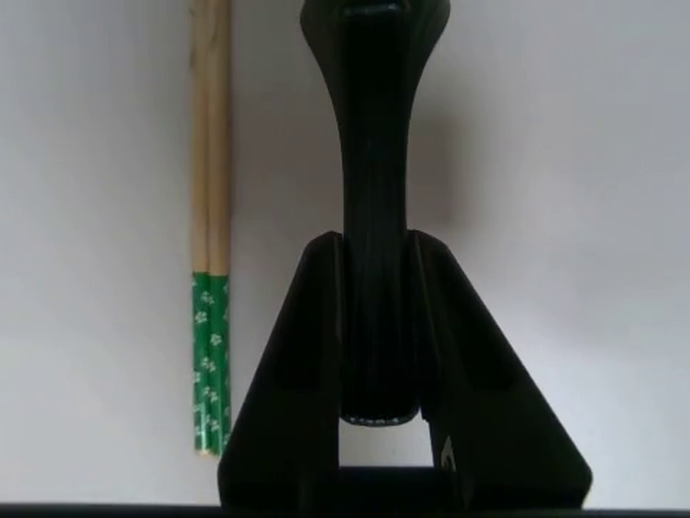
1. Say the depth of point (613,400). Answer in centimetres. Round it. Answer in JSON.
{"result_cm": 19}
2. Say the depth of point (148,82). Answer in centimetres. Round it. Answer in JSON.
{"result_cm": 17}
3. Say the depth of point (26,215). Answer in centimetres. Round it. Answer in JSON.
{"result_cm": 18}
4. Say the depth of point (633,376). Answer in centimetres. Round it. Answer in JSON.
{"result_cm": 19}
